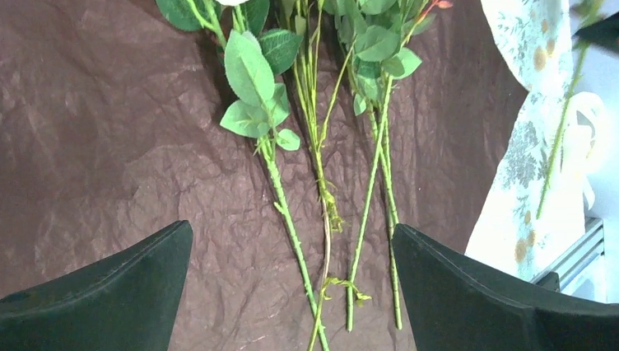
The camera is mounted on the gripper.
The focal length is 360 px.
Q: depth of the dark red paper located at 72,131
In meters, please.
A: I'd estimate 0.232 meters.
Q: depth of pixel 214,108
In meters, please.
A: I'd estimate 0.286 meters.
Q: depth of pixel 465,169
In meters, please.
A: I'd estimate 0.474 meters.
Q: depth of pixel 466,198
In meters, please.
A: I'd estimate 0.477 meters.
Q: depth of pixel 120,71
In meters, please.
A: I'd estimate 0.247 meters.
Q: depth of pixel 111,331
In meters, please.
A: I'd estimate 0.083 meters.
